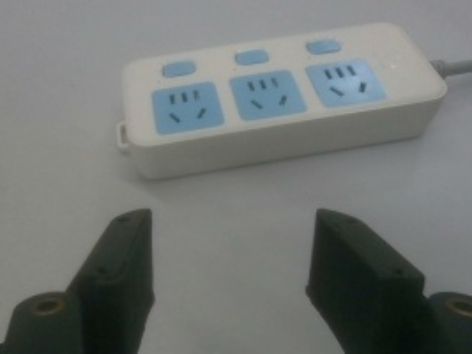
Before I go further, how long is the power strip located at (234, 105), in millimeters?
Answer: 167 mm
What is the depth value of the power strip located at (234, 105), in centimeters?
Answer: 19.7 cm
